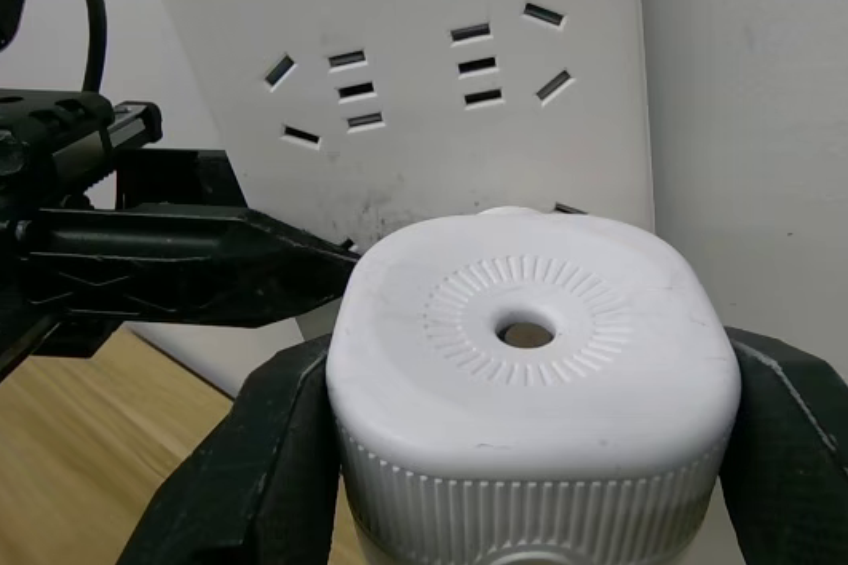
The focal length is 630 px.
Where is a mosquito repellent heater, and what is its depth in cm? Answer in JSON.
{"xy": [534, 367], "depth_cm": 8.0}
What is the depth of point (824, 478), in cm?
6.5
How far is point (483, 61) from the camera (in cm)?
12.0
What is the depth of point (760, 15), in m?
0.130
